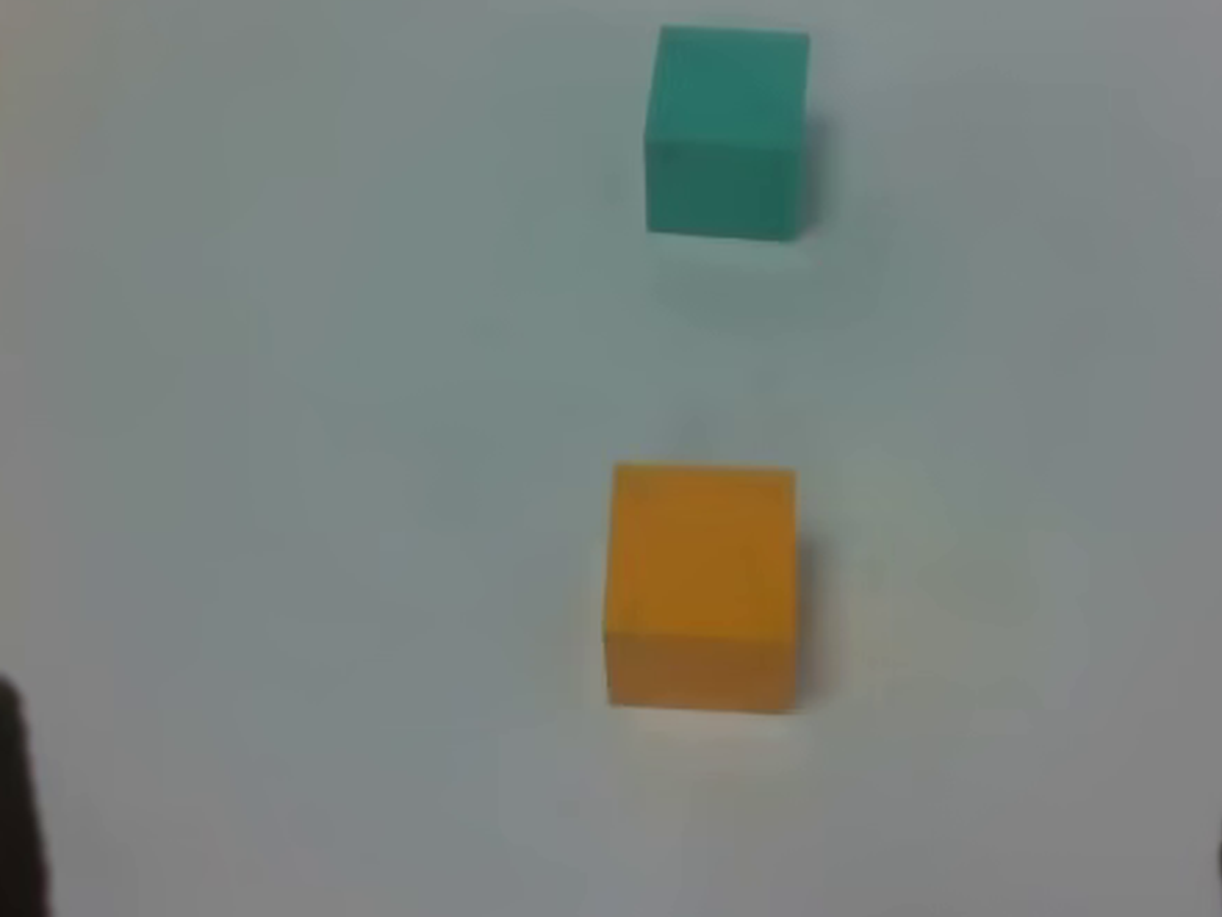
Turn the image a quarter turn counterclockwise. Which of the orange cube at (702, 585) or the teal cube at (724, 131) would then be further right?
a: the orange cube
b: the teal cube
a

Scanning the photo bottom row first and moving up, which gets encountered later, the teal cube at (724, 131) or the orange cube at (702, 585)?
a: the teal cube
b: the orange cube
a

